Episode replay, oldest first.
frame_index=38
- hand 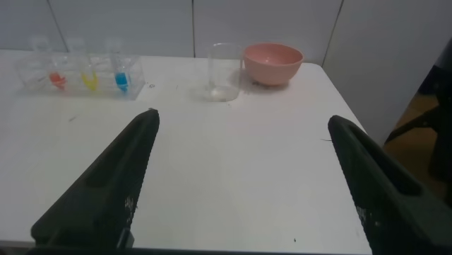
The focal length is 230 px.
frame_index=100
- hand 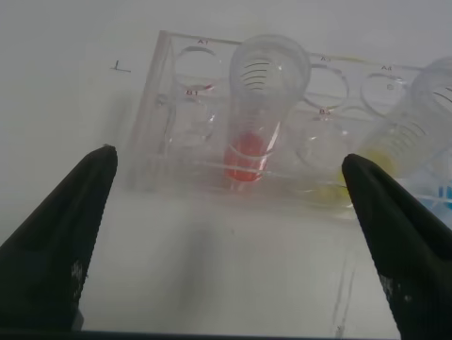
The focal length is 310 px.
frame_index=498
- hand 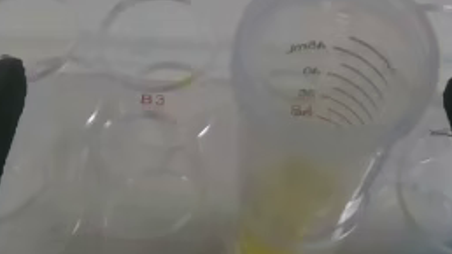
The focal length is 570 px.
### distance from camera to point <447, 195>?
19.5 cm

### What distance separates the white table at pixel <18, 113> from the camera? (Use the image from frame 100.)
22.3 cm

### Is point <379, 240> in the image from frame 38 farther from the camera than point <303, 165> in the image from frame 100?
no

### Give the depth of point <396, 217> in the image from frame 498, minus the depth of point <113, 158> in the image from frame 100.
8.0 cm

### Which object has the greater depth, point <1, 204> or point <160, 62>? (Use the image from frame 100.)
point <160, 62>

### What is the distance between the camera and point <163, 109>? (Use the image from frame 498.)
20.6 cm

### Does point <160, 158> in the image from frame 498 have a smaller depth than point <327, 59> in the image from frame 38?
yes

